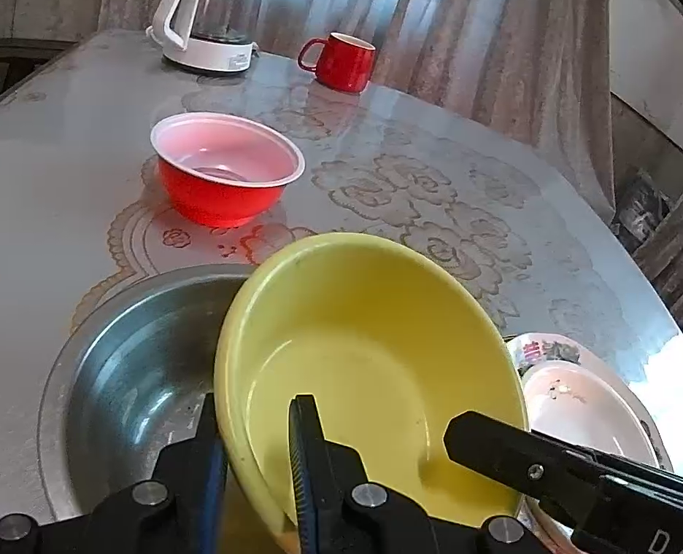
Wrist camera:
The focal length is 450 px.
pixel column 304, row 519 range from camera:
3.0 inches
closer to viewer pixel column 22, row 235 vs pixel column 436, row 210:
pixel column 22, row 235
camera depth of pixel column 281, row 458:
5.3 inches
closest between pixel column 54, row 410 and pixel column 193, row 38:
pixel column 54, row 410
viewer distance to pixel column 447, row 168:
24.1 inches
